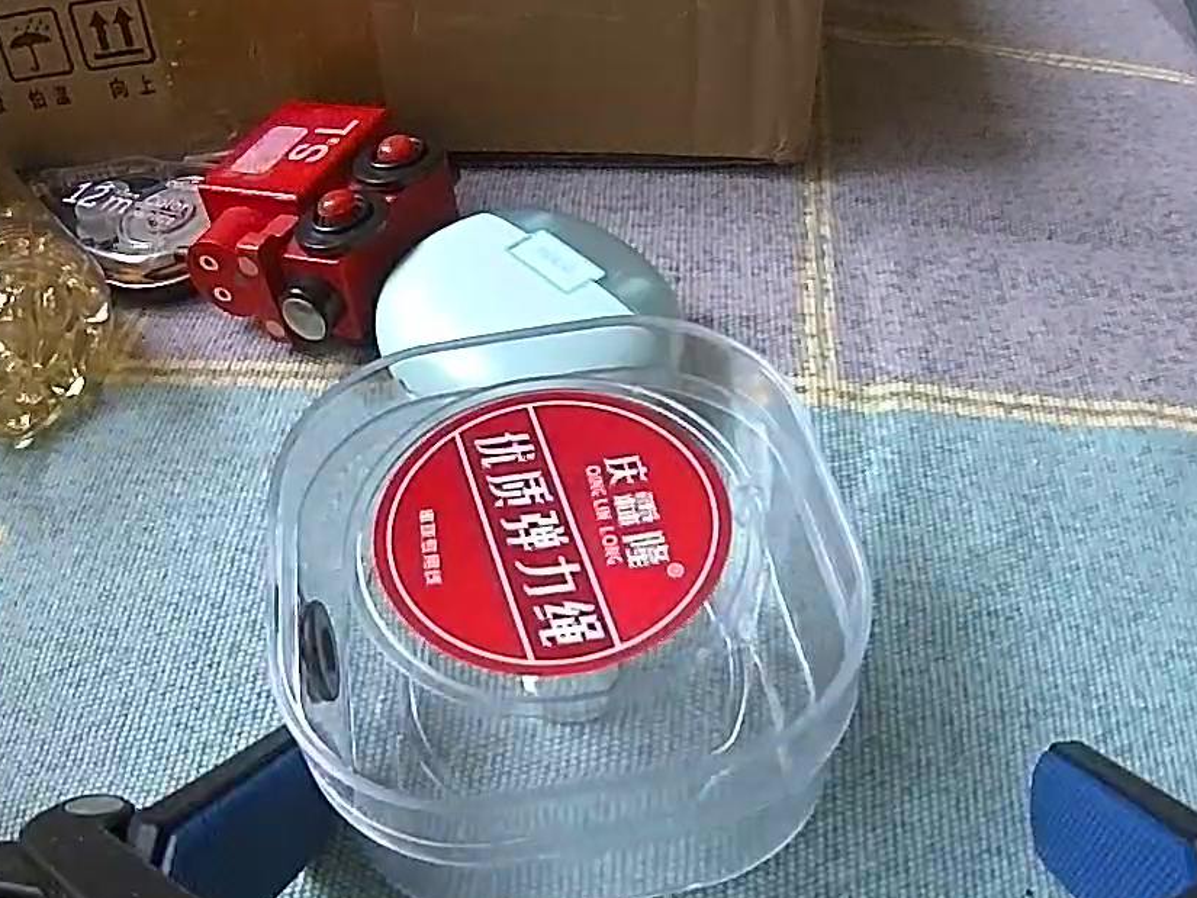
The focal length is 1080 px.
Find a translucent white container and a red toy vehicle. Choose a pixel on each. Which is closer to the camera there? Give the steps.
Translucent white container: at (573, 611), depth ≈ 12.3 cm
Red toy vehicle: at (324, 198), depth ≈ 18.8 cm
Comparison: 12.3 < 18.8
Closer: translucent white container
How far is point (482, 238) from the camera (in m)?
0.193
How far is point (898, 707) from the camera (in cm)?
16.0
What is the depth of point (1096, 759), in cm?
11.8
